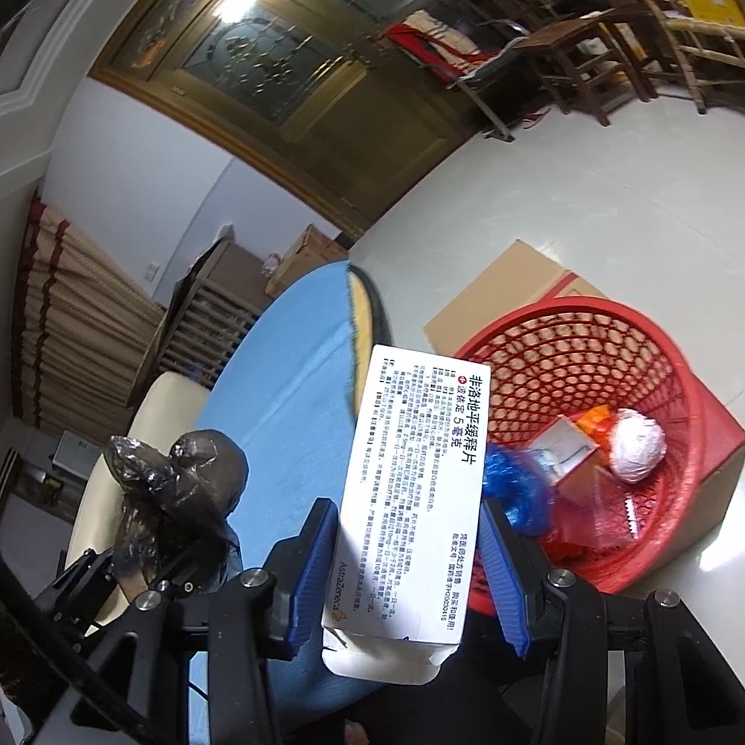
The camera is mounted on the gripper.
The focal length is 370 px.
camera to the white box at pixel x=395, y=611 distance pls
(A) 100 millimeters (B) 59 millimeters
(A)
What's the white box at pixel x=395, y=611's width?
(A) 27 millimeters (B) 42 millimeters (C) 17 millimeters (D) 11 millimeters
(B)
